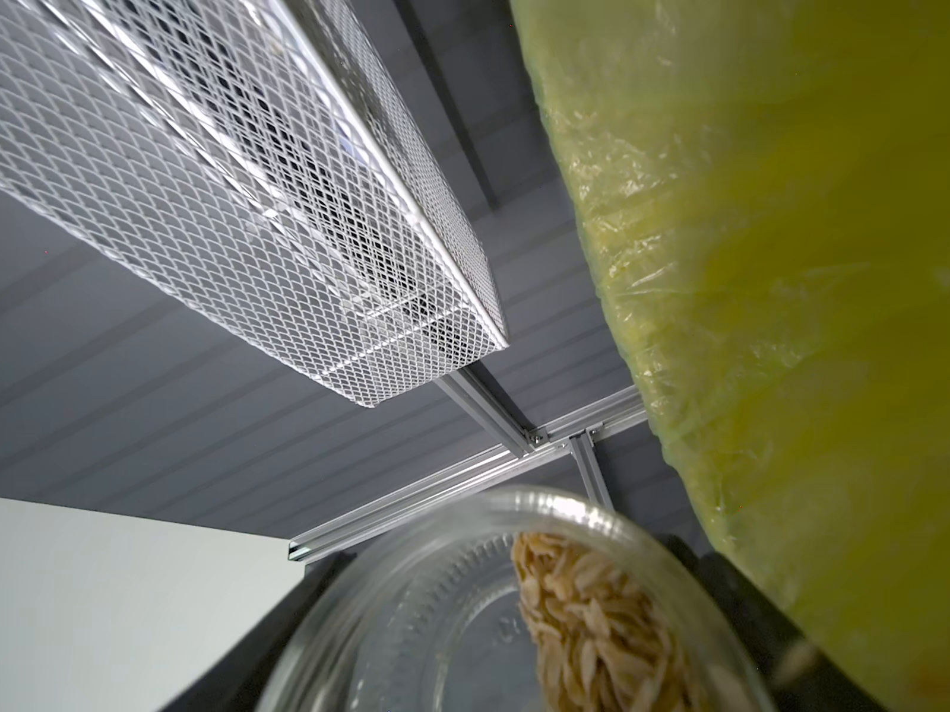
Please give the horizontal and the vertical move that line up the jaws with the jar. Report lengths in cm.
Answer: left 3.7 cm, down 1.3 cm
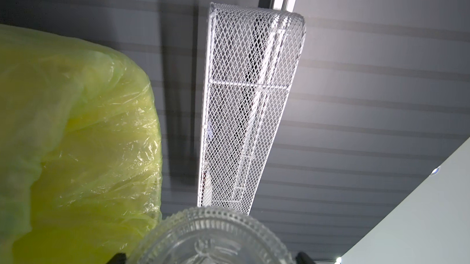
Please give the horizontal and the vertical move that line up the jaws with the yellow-green bag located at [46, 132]. Report lengths in cm.
Answer: left 6.7 cm, up 5.9 cm
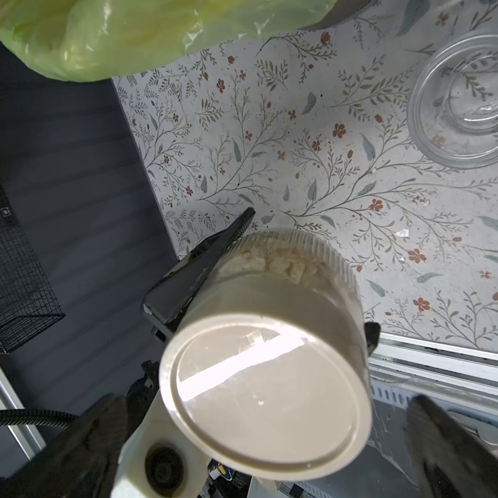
Please give the horizontal and the vertical move that line up the jaws with the yellow-green bag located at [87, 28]. Report lengths in cm.
Answer: left 7.2 cm, up 10.4 cm
